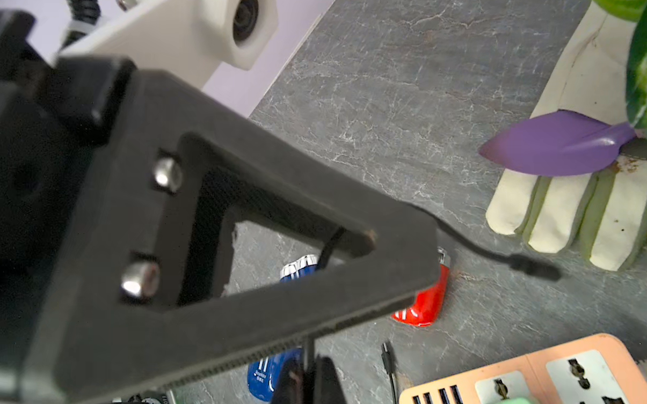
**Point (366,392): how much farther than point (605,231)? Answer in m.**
0.064 m.

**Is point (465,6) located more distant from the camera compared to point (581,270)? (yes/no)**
Yes.

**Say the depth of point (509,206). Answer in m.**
0.332 m.

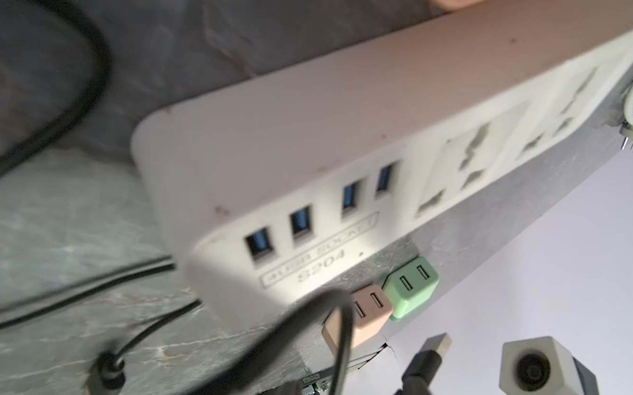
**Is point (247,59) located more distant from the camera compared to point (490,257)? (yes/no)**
No.

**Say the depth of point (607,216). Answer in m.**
0.529 m.

